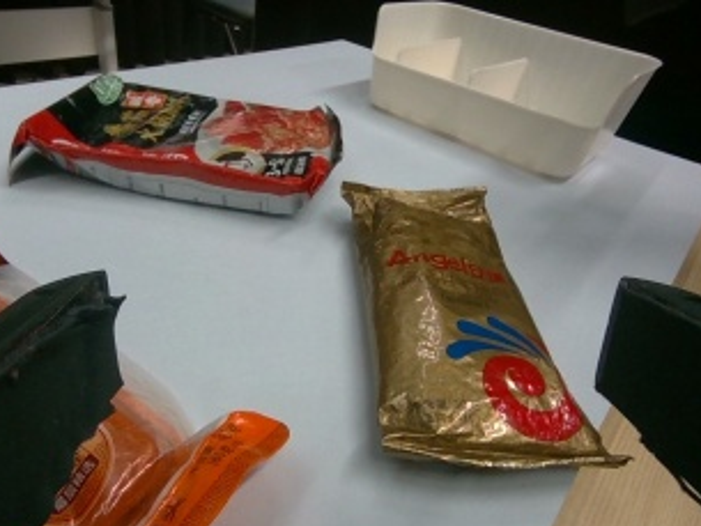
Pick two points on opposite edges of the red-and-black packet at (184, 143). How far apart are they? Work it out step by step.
Physical span ≈ 19.1 cm
Edge pixels: (29, 119), (333, 166)
Apparent span = √((333 - 29)² + (166 - 119)²) = 308 px
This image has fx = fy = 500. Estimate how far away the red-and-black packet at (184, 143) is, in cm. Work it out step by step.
Distance = focal length · physical span / apparent span = 500 · 19.1 / 308 = 31.0 cm
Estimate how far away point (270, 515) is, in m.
0.168
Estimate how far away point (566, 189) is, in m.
0.416
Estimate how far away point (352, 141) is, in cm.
43.6
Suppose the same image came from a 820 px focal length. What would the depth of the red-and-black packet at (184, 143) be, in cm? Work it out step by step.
Distance = focal length · physical span / apparent span = 820 · 19.1 / 308 = 50.9 cm
